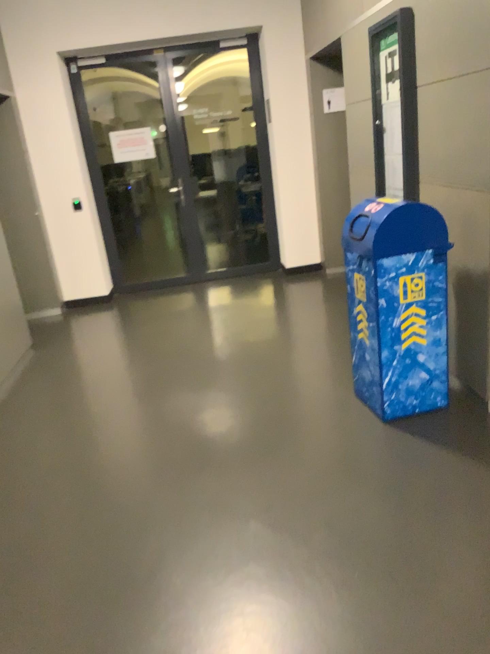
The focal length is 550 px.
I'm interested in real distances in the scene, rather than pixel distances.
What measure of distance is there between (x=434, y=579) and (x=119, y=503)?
1321 mm

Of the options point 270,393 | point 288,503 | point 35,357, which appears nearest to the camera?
point 288,503

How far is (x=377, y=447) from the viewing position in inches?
103

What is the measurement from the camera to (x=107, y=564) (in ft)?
6.74

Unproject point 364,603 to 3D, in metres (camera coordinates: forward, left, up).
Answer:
(1.76, -0.39, -0.91)

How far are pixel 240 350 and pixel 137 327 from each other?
1.28 metres

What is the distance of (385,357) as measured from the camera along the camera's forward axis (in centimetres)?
269

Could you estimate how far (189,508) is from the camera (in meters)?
2.32

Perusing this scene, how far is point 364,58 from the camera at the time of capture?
3551 mm

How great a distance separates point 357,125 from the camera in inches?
150

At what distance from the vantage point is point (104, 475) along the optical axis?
8.65ft

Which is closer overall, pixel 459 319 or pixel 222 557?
pixel 222 557

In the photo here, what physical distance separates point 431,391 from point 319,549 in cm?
108

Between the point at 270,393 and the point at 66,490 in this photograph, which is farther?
the point at 270,393

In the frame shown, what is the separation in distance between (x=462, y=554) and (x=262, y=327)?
275cm

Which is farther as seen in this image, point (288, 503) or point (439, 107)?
point (439, 107)

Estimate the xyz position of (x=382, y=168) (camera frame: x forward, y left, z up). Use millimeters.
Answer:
(3545, -902, 980)

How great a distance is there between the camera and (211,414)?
3.13 m

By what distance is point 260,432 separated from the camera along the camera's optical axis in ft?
9.45

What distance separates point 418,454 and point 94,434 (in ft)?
5.66

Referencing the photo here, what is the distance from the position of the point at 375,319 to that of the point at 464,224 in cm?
63

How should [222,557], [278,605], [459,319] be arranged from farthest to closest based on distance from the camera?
1. [459,319]
2. [222,557]
3. [278,605]

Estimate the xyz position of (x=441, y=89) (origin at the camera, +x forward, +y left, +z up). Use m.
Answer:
(2.62, -0.95, 1.10)
